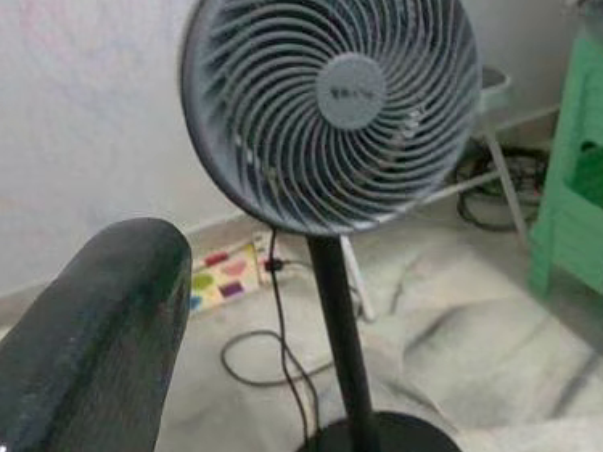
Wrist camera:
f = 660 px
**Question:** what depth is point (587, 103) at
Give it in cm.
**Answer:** Roughly 103.7 cm from the viewpoint.

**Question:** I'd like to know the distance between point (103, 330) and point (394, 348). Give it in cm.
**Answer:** Straight line: 118.0 cm.

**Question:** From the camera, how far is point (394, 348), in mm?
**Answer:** 1214 mm.

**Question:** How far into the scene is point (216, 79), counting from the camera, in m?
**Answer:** Estimated at 0.518 m.

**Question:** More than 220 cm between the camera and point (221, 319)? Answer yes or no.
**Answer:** no

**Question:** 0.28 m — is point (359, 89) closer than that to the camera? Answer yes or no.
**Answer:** no

